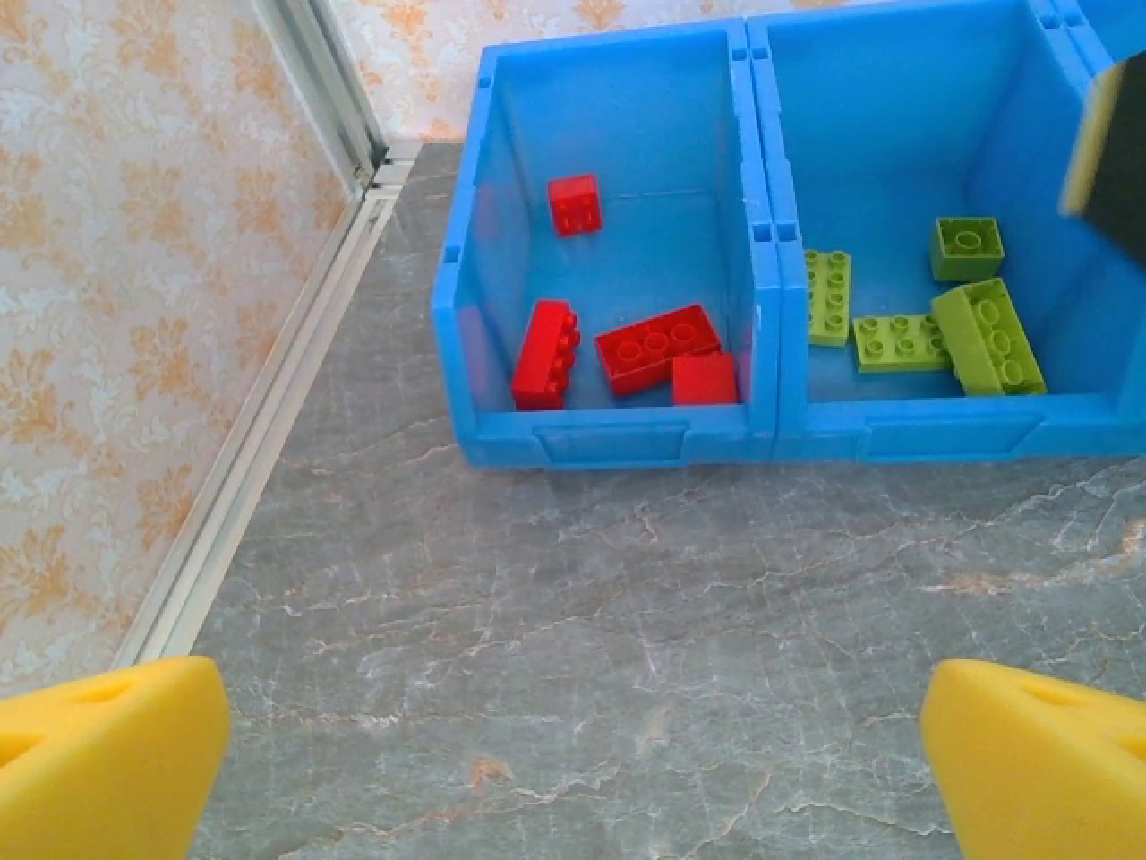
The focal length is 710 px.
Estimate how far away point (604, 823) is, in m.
0.30
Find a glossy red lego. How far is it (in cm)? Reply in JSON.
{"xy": [638, 353], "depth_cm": 39.2}
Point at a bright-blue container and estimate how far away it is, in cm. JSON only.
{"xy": [754, 142], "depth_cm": 33.7}
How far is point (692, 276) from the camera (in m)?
0.44
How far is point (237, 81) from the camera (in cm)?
47.4
